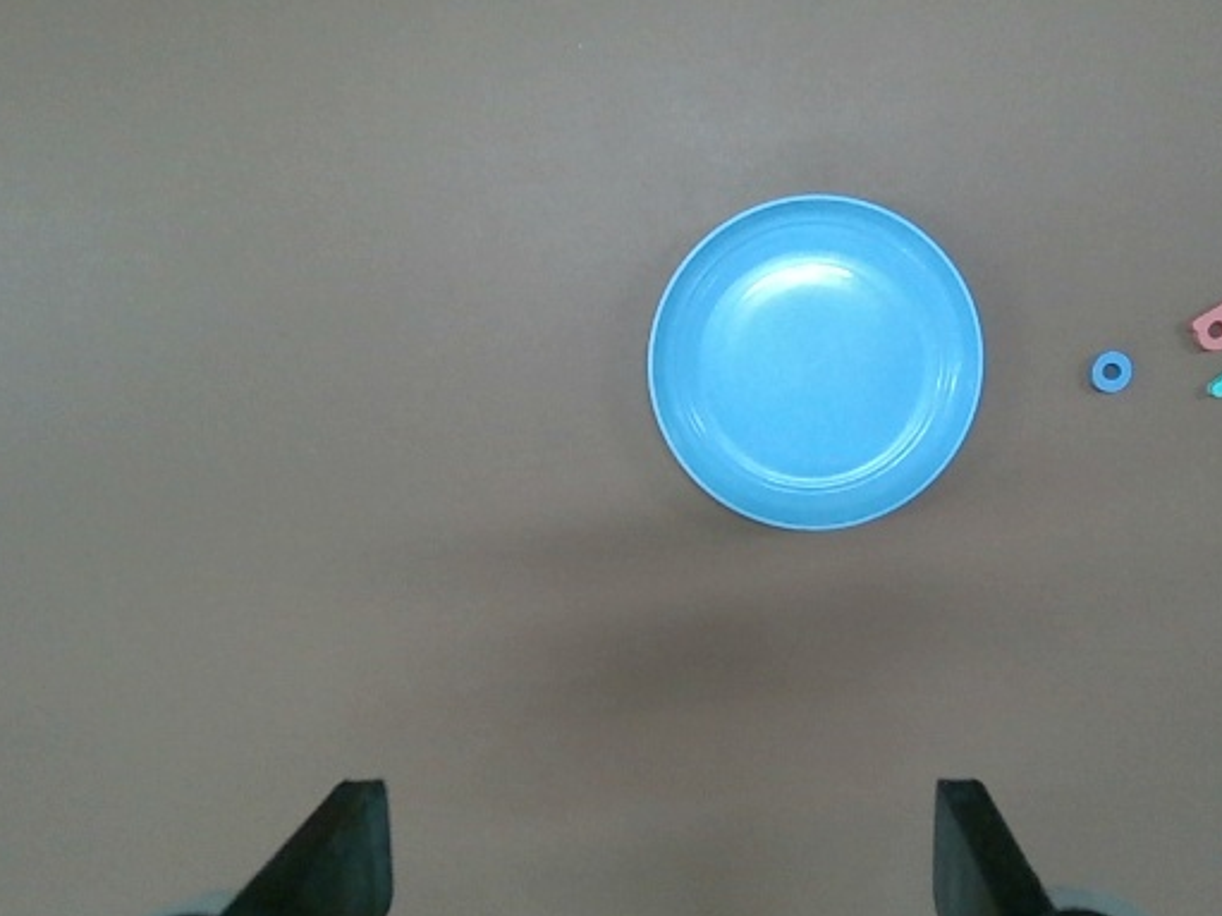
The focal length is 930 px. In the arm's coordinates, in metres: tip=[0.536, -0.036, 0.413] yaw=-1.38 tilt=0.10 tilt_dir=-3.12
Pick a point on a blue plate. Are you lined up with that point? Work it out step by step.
Blue plate: at (814, 367)
Where the gripper would land: (717, 426)
Error right in the picture ≈ 0.060 m
Error up in the picture ≈ 0.034 m
Picture right, in the arm's axes = (cos(yaw), sin(yaw)) = (cos(-1.38), sin(-1.38)) = (0.190, -0.982)
Picture up, in the arm's axes = (-sin(yaw), cos(yaw)) = (0.982, 0.190)
Move = error right × picture right + error up × picture up = 0.060 × (0.190, -0.982) + 0.034 × (0.982, 0.190) = (0.045, -0.052) m
Goal = tip + move = (0.536, -0.036) + (0.045, -0.052) = (0.581, -0.088) m
Distance to move = √(0.045² + (-0.052)²) = 0.069 m
Lined up (within 0.02 m)? 0.069 ≥ 0.02, so no
